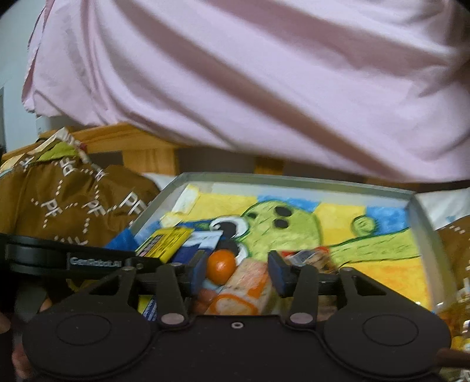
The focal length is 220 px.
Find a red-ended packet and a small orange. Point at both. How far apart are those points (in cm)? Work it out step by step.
Red-ended packet: pixel (308, 256), depth ≈ 19.0 cm
Small orange: pixel (221, 266), depth ≈ 19.3 cm
Gap across the image ≈ 8.0 cm
Depth gap = 19.3 - 19.0 = 0.3 cm
Distance = √(gap across the image² + depth gap²) = √(8.0² + 0.3²) = 8.0 cm
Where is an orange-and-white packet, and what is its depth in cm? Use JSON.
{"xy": [244, 282], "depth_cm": 16.0}
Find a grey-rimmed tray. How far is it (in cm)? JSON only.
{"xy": [294, 179], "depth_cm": 29.4}
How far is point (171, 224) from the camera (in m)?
0.287
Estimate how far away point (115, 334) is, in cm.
4.4
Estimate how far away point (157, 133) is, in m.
0.345
